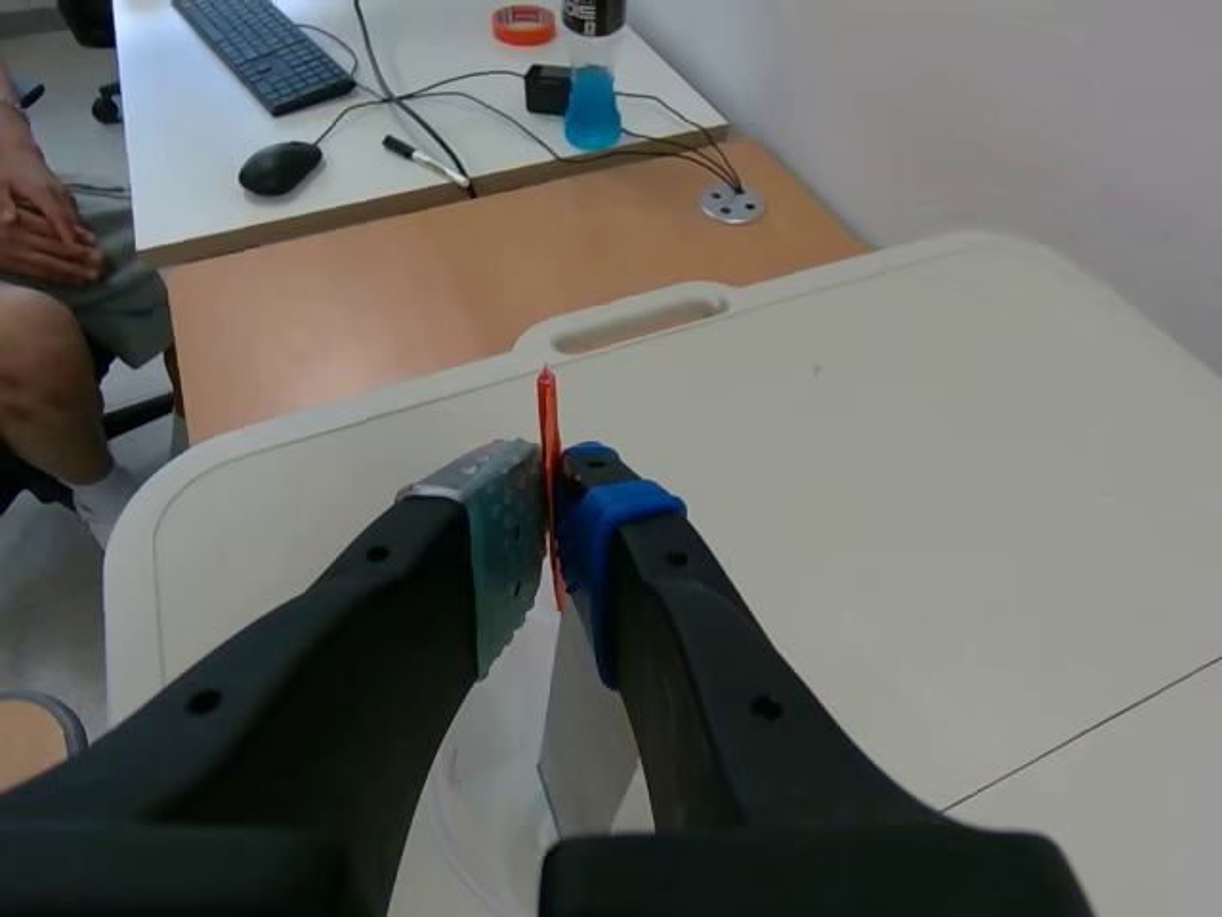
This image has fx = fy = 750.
Q: Hey, how wide's the mouse?
A: The mouse: about 0.055 m.
Q: Of the mouse and the keyboard, which sits deeper in the scene?
A: The farther one is the keyboard.
